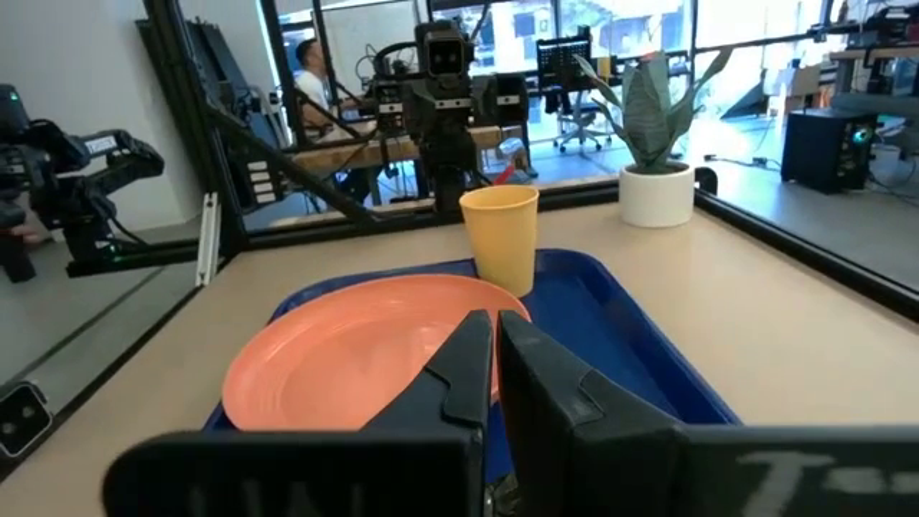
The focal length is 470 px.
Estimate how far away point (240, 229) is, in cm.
75.1
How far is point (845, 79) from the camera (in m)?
3.326
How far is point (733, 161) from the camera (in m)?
3.801
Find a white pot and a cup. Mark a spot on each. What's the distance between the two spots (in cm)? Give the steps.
White pot: at (655, 194), depth ≈ 63.1 cm
Cup: at (496, 236), depth ≈ 45.6 cm
Difference across the image ≈ 24.0 cm
Depth difference = 63.1 − 45.6 = 17.5 cm
Straight-line distance = √(difference across the image² + depth difference²) = √(24.0² + 17.5²) = 29.7 cm
